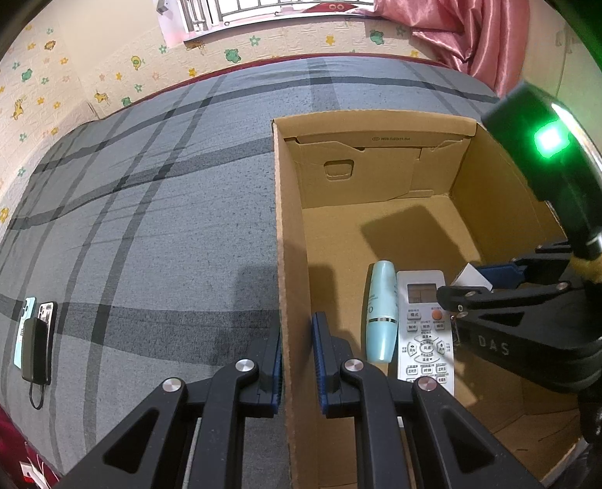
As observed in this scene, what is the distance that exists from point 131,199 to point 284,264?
39.2 cm

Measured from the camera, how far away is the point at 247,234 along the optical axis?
26.7 centimetres

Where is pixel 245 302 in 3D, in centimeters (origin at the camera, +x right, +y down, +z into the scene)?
(-5.3, 5.6, 22.0)

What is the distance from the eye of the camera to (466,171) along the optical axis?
0.224 m

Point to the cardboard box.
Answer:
(289, 222)

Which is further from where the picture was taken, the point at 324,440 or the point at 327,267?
the point at 327,267

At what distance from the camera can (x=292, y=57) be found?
888 mm

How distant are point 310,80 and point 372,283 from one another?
0.570 m

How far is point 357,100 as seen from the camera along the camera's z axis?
43.9 centimetres

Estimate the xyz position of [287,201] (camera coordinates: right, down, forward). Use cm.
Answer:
(-0.8, -2.7, 14.8)

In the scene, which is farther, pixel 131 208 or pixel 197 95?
pixel 197 95

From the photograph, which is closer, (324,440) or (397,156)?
(324,440)

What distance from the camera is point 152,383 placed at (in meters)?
0.175

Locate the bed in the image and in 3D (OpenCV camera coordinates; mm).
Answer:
[146, 222], at (-233, -37, 305)

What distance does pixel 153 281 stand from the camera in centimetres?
24.4

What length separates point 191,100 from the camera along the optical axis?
557 millimetres

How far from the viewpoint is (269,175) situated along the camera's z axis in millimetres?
323

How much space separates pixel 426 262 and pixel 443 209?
0.280 feet

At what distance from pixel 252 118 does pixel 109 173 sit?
0.375m

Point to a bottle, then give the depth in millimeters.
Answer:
[381, 312], 174 millimeters
